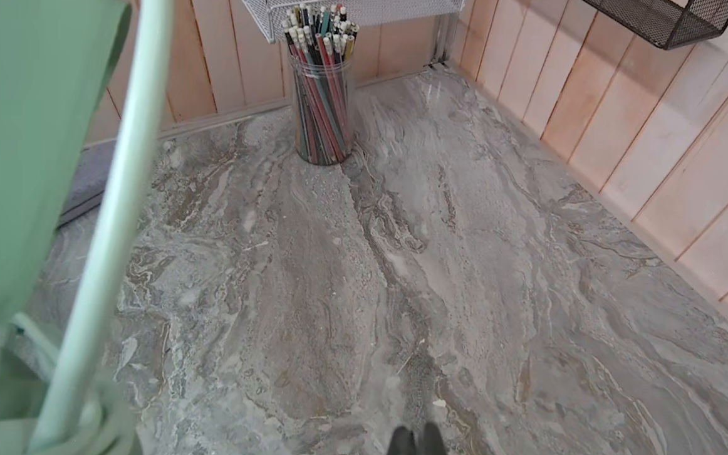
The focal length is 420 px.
From pixel (429, 83), how far is pixel (146, 264)?
Options: 108.4 centimeters | 53.3 centimeters | 220.4 centimeters
53.3 centimeters

How far away does pixel (429, 83) sit from the point where this was shot?
Options: 76.7 centimeters | 413.9 centimeters | 134.5 centimeters | 235.9 centimeters
76.7 centimeters

Please determine whether pixel (282, 156) is closer to the camera than pixel (146, 264).
Options: No | Yes
No

If you measured from the camera, would pixel (709, 291) or pixel (653, 423) be closer?
Options: pixel (653, 423) | pixel (709, 291)
pixel (653, 423)

Could you estimate how far pixel (529, 315) is from the camera?
Options: 24.1 centimeters | 47.7 centimeters
47.7 centimeters

